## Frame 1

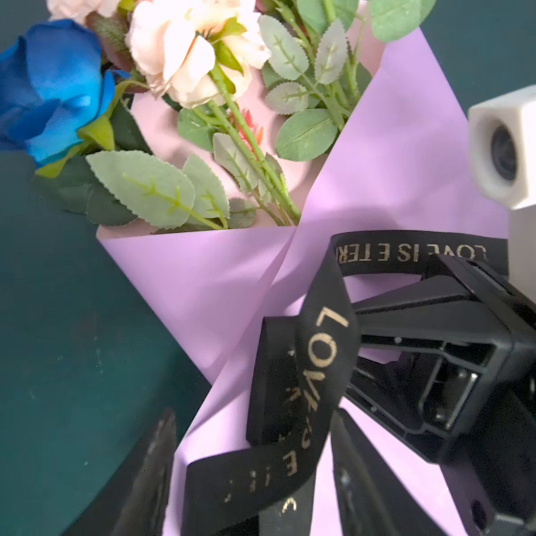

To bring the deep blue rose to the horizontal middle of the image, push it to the right.
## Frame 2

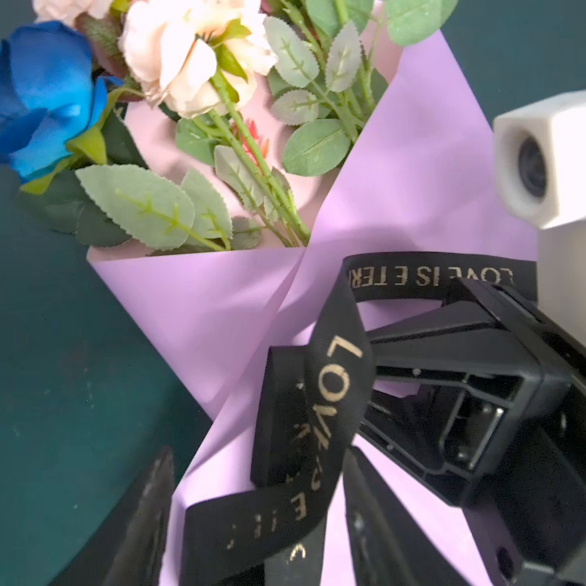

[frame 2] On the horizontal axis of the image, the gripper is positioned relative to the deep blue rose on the right.
